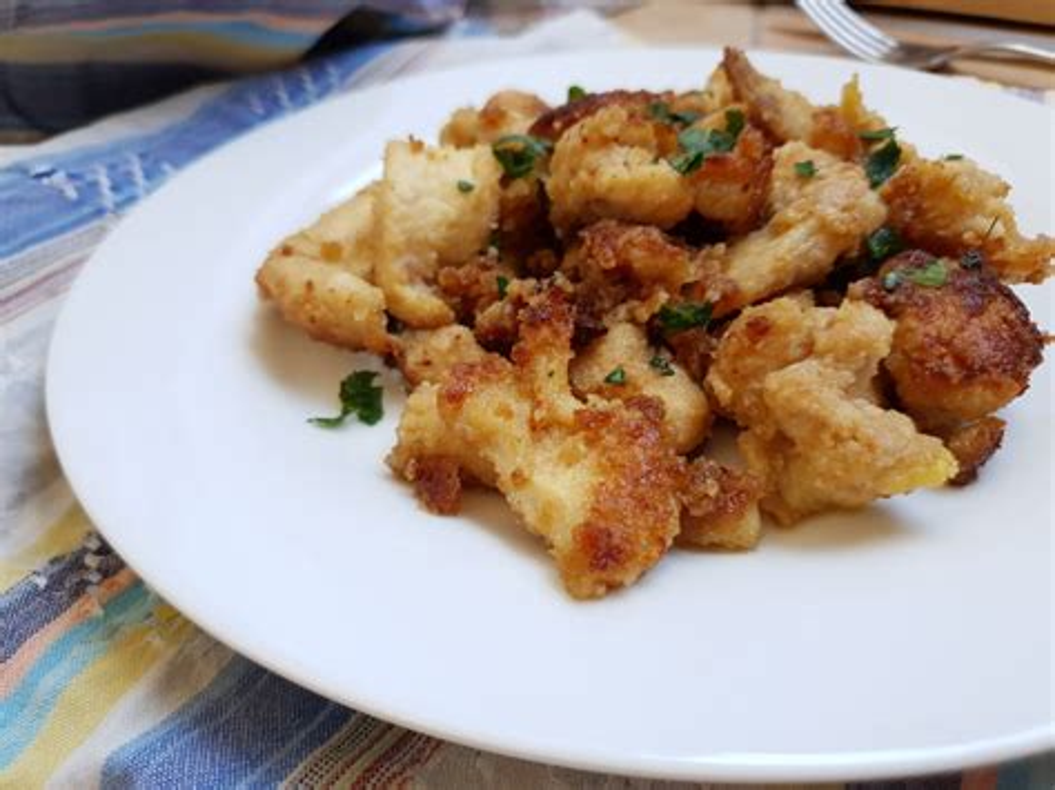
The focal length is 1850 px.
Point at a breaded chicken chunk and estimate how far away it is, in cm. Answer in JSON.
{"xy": [557, 452], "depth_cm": 36.0}
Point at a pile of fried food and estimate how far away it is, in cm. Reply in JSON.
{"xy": [677, 310], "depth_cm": 38.6}
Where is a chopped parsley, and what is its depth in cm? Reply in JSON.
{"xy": [357, 401], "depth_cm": 40.2}
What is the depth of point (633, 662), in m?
0.326
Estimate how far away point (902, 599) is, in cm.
33.4
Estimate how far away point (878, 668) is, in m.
0.319
